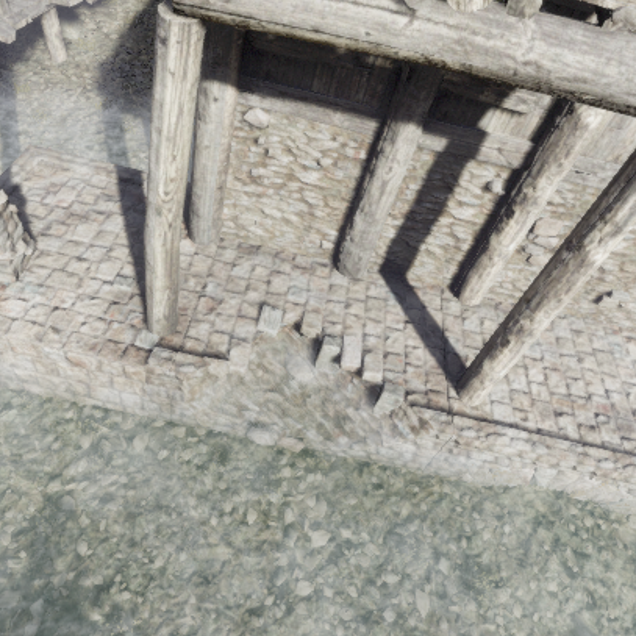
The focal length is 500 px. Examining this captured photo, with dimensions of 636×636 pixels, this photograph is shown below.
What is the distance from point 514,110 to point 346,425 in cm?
510

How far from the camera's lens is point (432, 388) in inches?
303

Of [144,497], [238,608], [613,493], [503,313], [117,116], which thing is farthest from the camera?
[117,116]

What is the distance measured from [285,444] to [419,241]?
12.9 feet

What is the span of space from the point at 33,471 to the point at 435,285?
7005 millimetres

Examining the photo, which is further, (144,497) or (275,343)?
(275,343)

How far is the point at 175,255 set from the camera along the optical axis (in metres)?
6.13

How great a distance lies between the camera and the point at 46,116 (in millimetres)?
11115

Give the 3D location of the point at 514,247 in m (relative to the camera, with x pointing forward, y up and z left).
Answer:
(7.84, 1.12, -3.03)

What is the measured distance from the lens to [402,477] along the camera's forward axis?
26.4ft

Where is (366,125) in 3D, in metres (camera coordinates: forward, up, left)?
(6.70, 2.66, -0.66)

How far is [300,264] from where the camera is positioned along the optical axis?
865 centimetres

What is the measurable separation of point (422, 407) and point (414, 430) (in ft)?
1.15

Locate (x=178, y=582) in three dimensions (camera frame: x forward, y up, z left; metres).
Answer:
(6.74, -3.38, 1.82)

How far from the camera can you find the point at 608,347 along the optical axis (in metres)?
9.02

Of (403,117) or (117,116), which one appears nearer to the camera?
(403,117)

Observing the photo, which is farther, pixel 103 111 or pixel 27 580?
pixel 103 111

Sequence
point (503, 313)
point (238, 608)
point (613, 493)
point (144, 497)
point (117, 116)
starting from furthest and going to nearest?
point (117, 116) → point (503, 313) → point (613, 493) → point (144, 497) → point (238, 608)

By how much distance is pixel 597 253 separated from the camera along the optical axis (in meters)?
5.27

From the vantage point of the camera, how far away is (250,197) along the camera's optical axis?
795 cm

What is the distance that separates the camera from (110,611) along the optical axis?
642 cm

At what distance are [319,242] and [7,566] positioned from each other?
20.7ft

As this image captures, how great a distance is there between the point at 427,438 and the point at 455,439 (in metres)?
0.38
